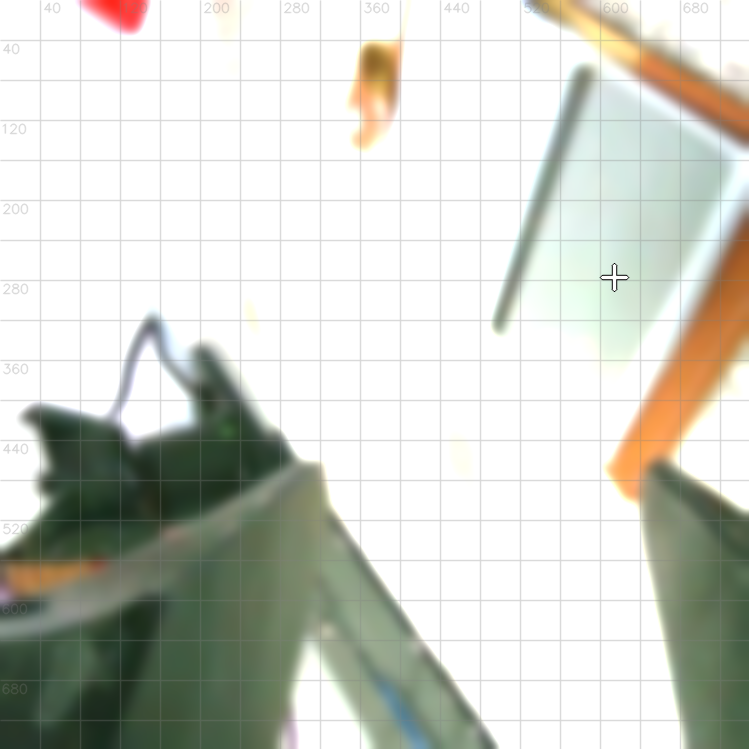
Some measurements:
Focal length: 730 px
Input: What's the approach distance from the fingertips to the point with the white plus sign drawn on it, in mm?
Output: 58 millimeters.
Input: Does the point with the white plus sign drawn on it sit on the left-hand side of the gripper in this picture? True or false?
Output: False.
